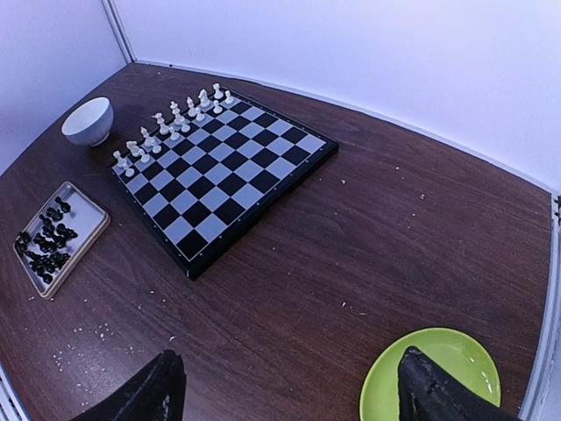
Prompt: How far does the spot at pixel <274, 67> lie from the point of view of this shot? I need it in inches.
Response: 22.0 in

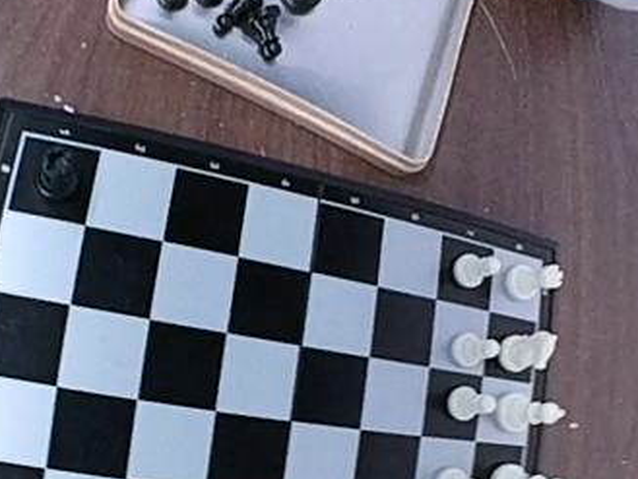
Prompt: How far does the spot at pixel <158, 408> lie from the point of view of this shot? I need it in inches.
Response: 9.5 in

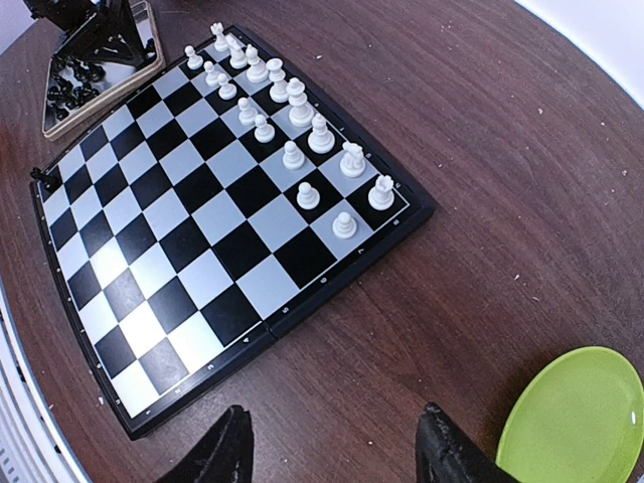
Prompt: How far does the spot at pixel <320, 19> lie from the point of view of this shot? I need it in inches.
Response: 12.6 in

